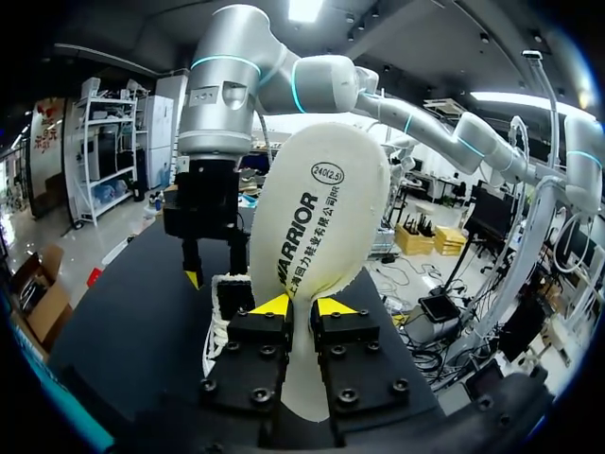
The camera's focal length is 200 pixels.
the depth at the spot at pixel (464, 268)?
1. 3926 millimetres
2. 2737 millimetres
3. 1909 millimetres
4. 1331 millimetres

3.

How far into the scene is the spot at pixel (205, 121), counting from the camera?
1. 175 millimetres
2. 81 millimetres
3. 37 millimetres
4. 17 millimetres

1.

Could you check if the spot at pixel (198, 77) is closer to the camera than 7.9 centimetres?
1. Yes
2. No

2.

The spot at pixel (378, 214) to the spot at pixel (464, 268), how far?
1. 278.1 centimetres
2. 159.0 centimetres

1.

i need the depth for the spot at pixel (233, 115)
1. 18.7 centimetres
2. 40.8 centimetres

1.

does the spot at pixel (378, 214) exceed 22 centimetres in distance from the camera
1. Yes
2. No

2.

